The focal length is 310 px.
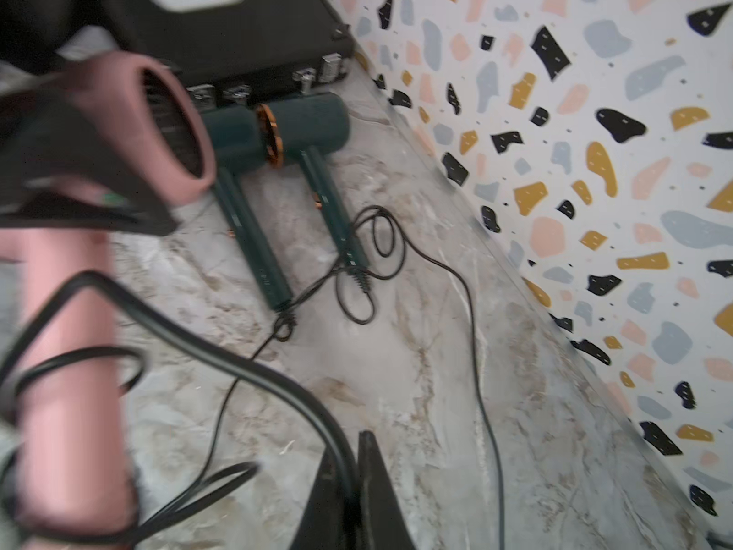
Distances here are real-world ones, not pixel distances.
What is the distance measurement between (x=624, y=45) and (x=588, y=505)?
0.508 metres

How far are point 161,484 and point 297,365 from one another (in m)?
0.159

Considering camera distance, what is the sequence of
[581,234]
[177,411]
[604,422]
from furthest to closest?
[604,422] > [581,234] > [177,411]

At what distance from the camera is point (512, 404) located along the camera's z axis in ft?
1.414

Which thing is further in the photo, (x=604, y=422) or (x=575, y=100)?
(x=604, y=422)

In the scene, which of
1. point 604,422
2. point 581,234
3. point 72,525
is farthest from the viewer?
point 604,422

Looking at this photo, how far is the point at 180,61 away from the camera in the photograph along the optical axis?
1.162 feet

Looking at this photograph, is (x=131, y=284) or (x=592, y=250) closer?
(x=131, y=284)

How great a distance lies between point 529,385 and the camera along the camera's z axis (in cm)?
44.9

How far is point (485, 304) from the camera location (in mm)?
469

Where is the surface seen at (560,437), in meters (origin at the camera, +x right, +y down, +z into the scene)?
(0.266, 0.209, 0.440)

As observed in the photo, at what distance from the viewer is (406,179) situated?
0.495m

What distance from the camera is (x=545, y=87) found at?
1.270ft

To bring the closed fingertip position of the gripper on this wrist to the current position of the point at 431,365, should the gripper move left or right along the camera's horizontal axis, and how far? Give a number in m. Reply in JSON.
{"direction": "right", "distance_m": 0.088}

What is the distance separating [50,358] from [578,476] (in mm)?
562

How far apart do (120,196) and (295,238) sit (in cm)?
26.7

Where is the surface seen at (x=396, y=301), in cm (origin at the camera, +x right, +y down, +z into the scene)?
(3.9, 3.4, 42.1)

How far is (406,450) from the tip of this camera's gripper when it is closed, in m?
0.309

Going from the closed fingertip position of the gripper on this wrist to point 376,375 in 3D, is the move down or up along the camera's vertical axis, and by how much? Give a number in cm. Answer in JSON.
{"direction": "down", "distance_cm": 6.5}

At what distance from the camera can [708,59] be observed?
0.953 ft

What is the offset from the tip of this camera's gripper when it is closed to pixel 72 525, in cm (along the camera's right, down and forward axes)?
(-10.9, 4.0, 1.8)

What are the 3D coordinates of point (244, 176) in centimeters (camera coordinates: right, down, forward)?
(-16.4, -12.3, 40.4)

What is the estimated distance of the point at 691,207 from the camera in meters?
0.345

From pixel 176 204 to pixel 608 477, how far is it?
59.9cm

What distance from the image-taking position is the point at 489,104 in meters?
0.444

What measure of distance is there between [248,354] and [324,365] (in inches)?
3.44
